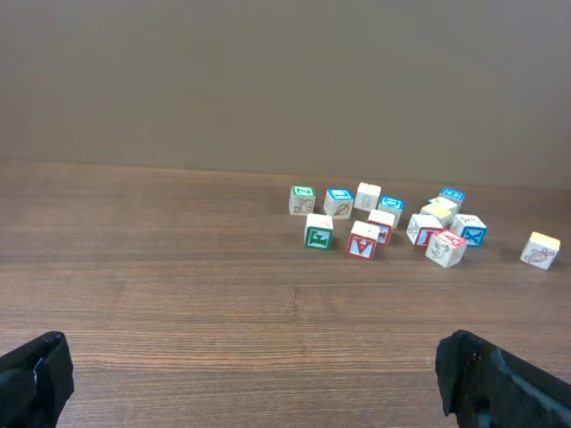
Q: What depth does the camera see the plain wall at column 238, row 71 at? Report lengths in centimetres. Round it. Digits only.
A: 55
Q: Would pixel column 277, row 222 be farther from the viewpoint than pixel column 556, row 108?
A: No.
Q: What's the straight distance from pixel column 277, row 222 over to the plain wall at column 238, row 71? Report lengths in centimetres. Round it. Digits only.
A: 23
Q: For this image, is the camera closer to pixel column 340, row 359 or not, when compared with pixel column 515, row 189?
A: Yes.
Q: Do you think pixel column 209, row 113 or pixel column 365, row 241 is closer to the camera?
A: pixel column 365, row 241
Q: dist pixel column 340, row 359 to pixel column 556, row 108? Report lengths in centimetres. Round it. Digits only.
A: 58
